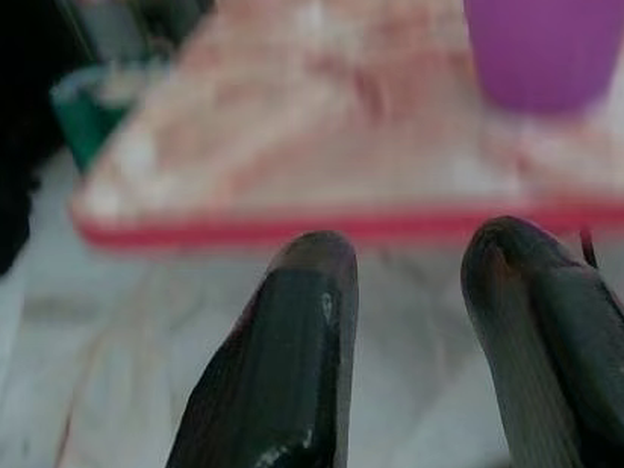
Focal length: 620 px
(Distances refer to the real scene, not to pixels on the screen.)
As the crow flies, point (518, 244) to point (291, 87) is 0.27 m.
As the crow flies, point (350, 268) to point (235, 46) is 0.34 m.
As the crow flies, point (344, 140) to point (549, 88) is 0.09 m.
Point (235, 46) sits 0.40 m from the camera.
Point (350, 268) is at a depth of 0.09 m.
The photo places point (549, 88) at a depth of 0.24 m.
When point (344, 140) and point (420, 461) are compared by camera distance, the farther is point (420, 461).
